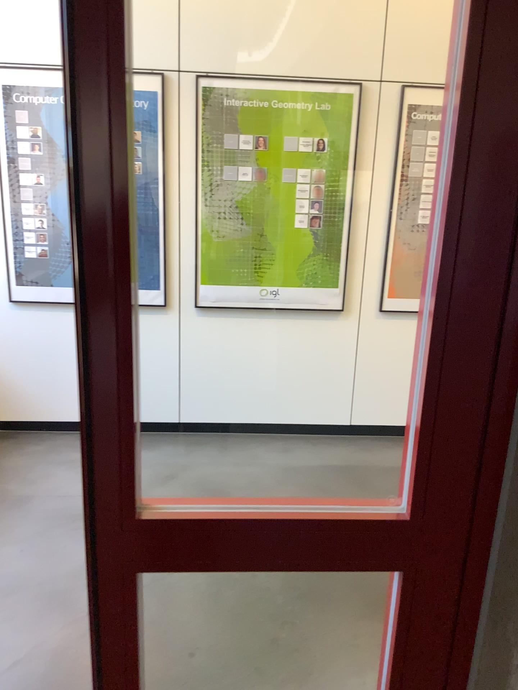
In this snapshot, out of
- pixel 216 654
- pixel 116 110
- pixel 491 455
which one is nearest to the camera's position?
pixel 116 110

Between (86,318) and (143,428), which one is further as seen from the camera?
(143,428)

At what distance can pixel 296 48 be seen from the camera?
316cm

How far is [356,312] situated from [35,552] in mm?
2197

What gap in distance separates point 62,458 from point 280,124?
2.27 meters

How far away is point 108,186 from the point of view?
71cm

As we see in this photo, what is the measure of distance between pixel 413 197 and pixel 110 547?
9.85 feet

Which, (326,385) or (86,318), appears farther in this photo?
(326,385)

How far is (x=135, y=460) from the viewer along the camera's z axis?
161cm

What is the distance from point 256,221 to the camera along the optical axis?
337 centimetres

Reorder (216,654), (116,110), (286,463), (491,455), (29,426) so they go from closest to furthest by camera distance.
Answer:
(116,110)
(491,455)
(216,654)
(286,463)
(29,426)

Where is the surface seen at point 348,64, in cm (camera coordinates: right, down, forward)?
(50, -152, 319)

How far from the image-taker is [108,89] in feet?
2.24

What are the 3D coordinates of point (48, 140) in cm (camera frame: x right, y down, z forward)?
(-115, -109, 316)

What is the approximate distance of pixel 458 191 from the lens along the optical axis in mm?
731

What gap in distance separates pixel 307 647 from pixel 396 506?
1.40 meters

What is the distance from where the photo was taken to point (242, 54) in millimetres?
3145

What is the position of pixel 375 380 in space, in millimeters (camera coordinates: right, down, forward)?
(756, 275, 3703)

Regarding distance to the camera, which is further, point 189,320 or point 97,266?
point 189,320

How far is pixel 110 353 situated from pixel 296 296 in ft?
9.04

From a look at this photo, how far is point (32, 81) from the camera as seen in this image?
10.2ft

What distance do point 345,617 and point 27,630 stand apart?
3.80 ft

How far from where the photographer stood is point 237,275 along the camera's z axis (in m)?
3.42
